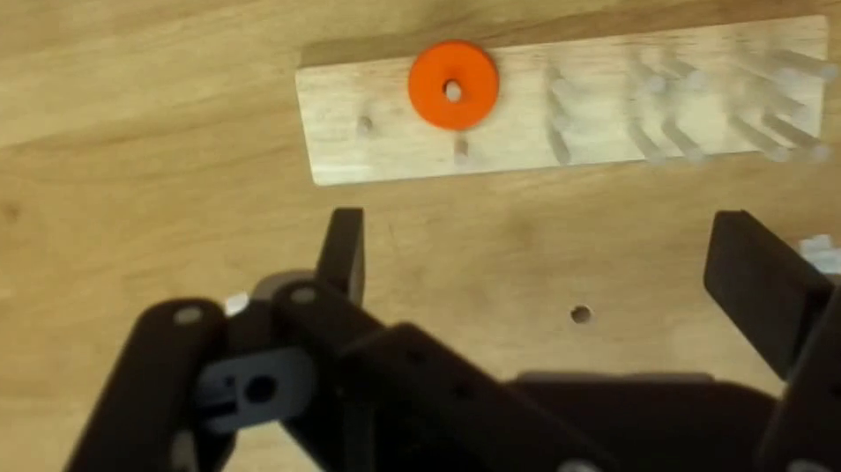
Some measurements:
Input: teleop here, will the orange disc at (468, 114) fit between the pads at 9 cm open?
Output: Yes
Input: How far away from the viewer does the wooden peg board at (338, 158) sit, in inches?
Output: 11.4 in
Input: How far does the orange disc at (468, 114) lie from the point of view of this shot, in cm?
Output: 26.4 cm
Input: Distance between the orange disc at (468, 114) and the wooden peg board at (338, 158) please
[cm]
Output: 6.4 cm
